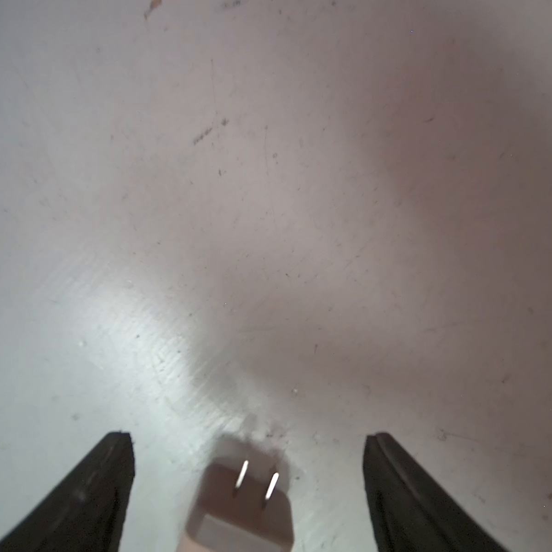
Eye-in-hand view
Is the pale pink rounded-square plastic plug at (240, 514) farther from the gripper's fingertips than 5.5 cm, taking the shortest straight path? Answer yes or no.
no
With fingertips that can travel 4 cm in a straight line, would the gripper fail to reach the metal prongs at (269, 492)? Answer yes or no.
yes
